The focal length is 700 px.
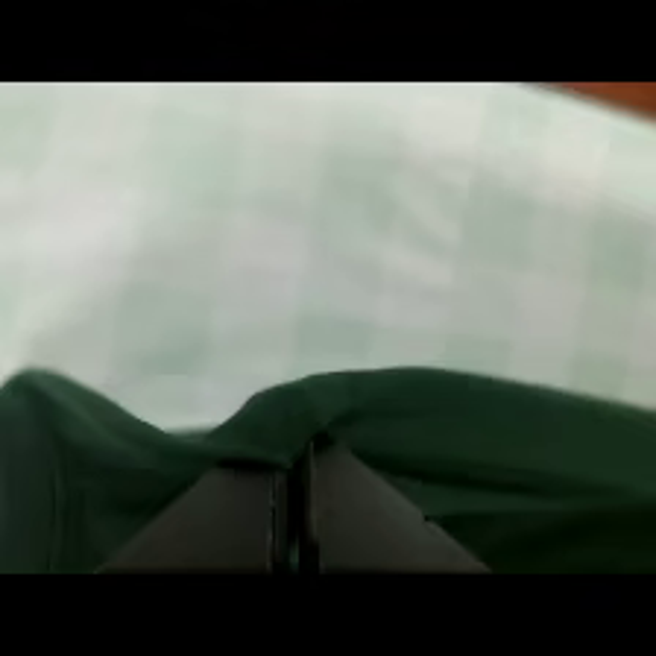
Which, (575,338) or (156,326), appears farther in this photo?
(575,338)

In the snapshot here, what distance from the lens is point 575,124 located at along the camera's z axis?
0.36 metres

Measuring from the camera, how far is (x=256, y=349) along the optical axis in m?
0.32

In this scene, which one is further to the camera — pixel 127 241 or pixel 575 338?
pixel 575 338

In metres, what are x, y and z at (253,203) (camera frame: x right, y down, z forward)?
(-0.024, -0.061, 0.316)

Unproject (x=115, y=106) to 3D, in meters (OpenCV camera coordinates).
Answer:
(-0.080, -0.098, 0.296)

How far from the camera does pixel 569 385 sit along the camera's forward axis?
14.64 inches

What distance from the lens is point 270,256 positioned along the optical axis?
31.9 centimetres

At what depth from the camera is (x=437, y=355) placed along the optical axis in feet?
1.14

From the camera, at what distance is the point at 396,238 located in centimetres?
33.8

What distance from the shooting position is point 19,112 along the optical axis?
285 mm

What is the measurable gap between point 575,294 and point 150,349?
0.725ft

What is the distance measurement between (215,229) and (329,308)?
6.4 cm

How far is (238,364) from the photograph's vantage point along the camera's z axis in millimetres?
316

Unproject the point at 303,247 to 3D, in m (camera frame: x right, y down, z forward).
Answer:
(-0.001, -0.042, 0.323)

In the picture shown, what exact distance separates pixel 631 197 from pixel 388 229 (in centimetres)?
14.4

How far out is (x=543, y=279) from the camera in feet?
1.19

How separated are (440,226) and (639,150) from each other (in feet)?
0.41

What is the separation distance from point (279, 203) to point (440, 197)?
0.08 metres

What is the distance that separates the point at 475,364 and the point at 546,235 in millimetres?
77
